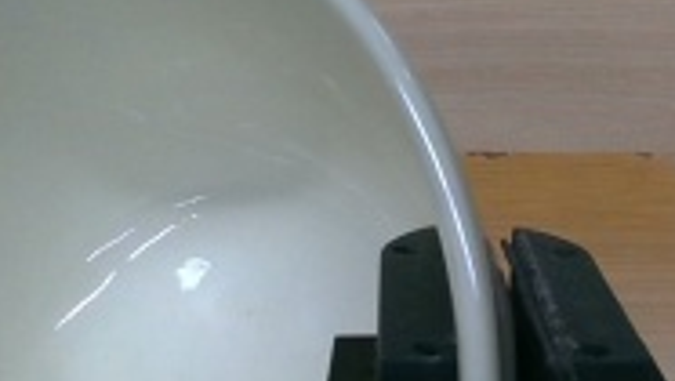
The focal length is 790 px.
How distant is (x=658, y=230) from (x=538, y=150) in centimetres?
3.3

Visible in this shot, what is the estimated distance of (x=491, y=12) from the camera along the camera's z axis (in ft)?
0.654

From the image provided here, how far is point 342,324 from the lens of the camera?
163 mm

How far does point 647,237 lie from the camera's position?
160 mm

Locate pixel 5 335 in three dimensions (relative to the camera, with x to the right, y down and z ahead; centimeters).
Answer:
(-7.3, 3.2, 18.0)

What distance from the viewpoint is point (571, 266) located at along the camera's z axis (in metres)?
0.091

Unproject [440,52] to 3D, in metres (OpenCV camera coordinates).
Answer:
(0.026, -0.034, 0.198)

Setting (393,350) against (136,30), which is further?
(136,30)

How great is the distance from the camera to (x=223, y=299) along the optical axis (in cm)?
17.6

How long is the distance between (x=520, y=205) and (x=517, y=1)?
5.9 cm

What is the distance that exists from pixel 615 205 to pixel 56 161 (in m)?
0.121

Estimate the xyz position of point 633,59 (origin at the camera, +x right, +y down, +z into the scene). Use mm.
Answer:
(70, -31, 184)

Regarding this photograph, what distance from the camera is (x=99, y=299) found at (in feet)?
0.596

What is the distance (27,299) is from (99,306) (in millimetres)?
16

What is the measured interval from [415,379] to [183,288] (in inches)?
4.40

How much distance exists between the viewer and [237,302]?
17.5 centimetres

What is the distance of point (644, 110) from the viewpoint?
6.97 inches

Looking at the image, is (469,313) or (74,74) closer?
(469,313)

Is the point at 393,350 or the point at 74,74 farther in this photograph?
the point at 74,74

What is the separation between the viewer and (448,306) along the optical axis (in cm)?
8.5

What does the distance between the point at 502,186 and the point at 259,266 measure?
0.185ft
